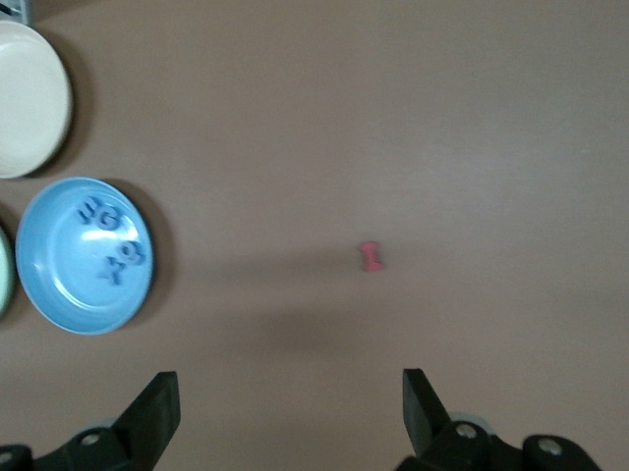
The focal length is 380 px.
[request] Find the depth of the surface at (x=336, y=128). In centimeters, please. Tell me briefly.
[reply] The z-distance from the camera to the surface at (x=336, y=128) is 41.6 centimeters.
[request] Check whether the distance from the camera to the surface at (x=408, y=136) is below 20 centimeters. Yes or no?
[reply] No
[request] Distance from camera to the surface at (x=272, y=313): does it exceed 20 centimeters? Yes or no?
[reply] Yes
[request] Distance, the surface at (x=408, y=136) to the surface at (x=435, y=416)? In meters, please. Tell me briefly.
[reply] The estimated distance from the surface at (x=435, y=416) to the surface at (x=408, y=136) is 0.333 meters.
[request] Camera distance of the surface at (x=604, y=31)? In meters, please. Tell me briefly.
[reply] The camera is separated from the surface at (x=604, y=31) by 0.357 meters.
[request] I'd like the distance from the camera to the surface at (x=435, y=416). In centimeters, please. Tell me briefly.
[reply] From the viewpoint of this photo, the surface at (x=435, y=416) is 11.4 centimeters away.
